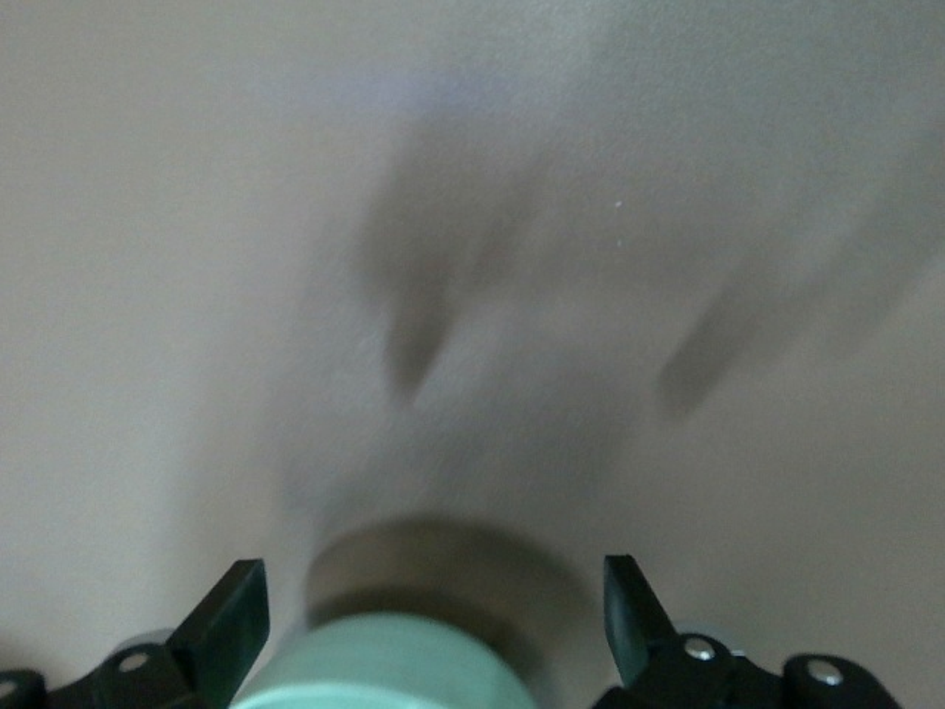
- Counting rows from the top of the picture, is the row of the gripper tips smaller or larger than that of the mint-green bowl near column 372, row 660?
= smaller
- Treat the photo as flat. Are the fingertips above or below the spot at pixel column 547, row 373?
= below
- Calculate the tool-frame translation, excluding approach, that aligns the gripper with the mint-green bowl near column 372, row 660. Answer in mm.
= left 25 and down 48
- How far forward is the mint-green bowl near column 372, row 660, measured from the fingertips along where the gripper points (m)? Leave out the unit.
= 0.026
